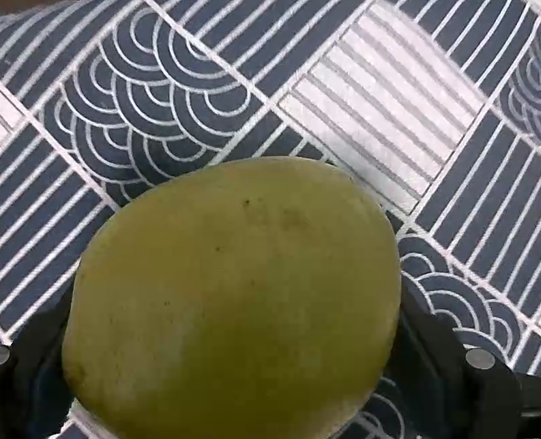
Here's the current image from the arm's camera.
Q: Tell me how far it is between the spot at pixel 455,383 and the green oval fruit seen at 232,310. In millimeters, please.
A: 48 millimetres
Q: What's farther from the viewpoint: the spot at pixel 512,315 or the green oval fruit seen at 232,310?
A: the spot at pixel 512,315
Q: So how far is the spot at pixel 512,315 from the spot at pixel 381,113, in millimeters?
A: 104 millimetres
